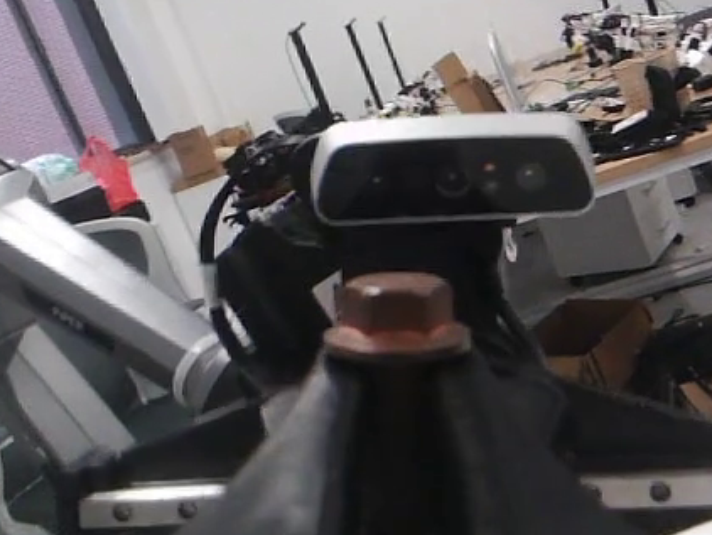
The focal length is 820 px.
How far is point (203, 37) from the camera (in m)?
5.399
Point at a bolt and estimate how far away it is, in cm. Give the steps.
Pixel: (393, 316)
Endpoints: (337, 315), (453, 312)
Size in pixels = sqrt((453 - 337)^2 + (315 - 312)^2) = 116 px
Real size: about 1.6 cm
Distance = focal length * real size / size in pixels = 820 * 1.6 / 116 = 11.3 cm
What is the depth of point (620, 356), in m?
2.036
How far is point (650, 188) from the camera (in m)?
3.210
